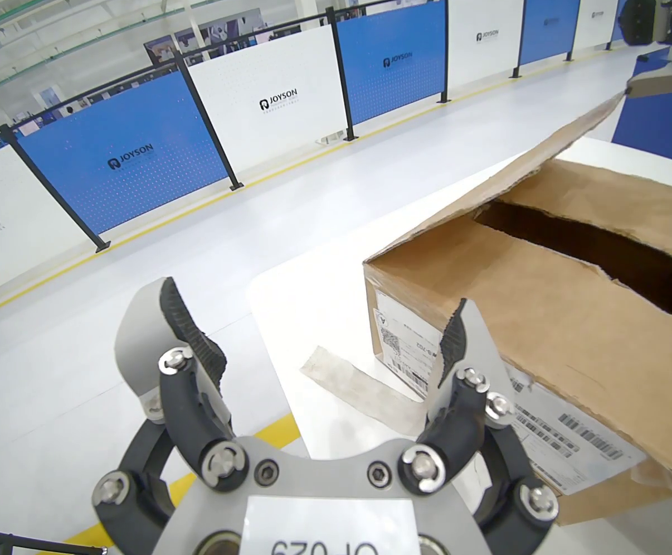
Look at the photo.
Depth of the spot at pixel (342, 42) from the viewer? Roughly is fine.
98 inches
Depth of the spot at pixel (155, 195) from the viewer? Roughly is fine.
91 inches
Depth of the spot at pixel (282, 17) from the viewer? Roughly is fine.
289 inches
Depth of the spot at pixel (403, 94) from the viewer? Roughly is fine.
120 inches
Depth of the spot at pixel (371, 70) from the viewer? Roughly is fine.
108 inches
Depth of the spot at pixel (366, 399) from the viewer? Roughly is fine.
12 inches
